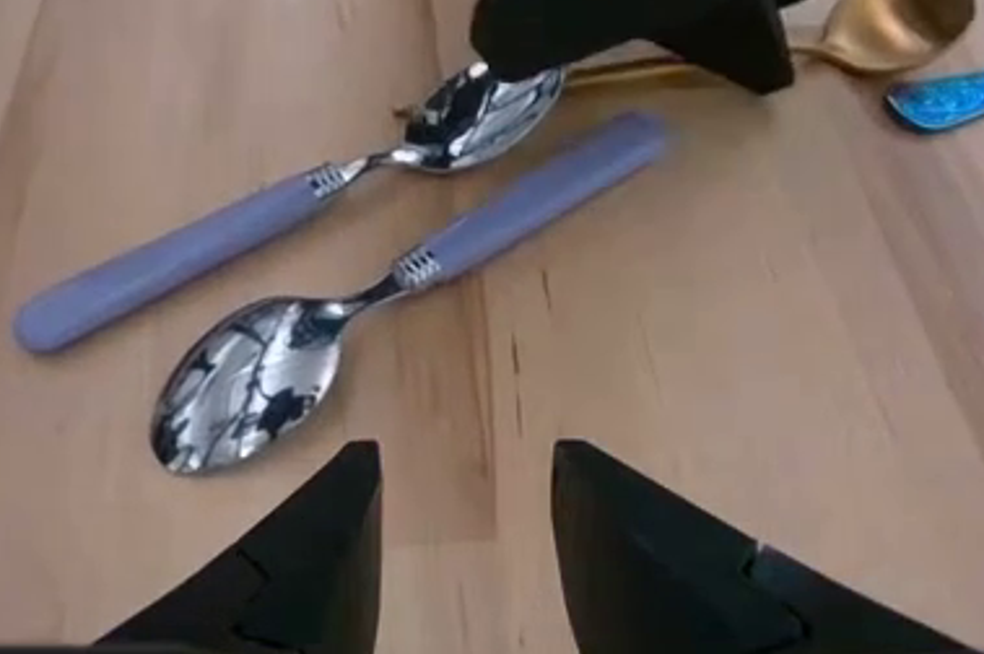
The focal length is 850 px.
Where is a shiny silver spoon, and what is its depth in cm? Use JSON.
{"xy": [253, 382], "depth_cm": 20.3}
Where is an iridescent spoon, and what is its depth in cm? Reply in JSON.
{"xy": [938, 102], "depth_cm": 25.0}
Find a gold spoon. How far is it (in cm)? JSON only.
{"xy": [904, 14], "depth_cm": 25.7}
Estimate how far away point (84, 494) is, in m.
0.195
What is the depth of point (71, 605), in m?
0.181
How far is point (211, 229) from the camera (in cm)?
22.7
